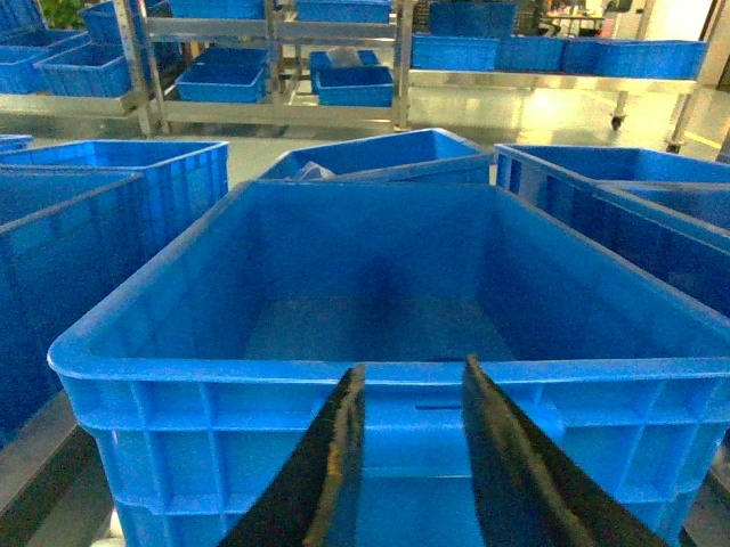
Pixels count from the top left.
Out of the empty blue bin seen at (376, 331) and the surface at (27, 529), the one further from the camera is the empty blue bin seen at (376, 331).
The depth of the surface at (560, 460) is 71 mm.
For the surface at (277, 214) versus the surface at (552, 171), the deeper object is the surface at (552, 171).
